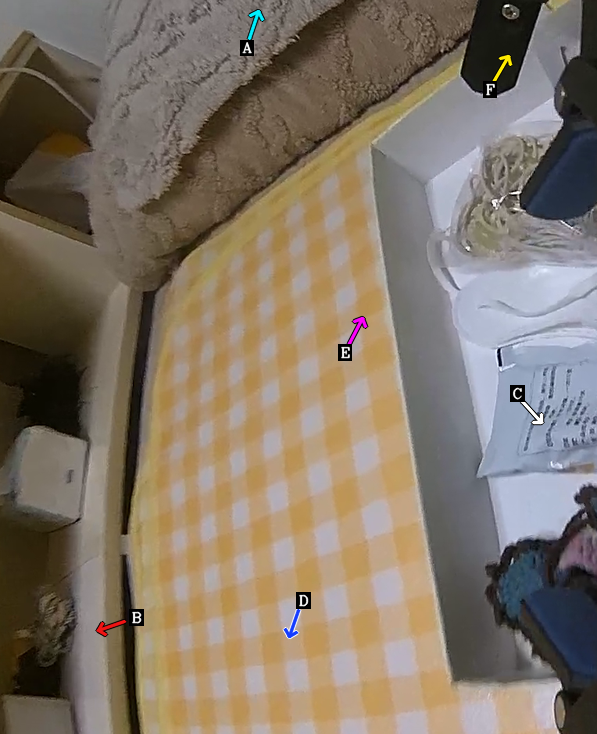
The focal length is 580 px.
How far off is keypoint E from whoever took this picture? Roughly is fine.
About 38 cm.
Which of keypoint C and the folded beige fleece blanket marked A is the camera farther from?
The folded beige fleece blanket marked A.
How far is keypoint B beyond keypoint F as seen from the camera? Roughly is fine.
About 33 cm.
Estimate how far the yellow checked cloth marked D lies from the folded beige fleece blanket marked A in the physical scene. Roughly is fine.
About 45 cm.
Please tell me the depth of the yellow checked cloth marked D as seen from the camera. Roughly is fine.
About 33 cm.
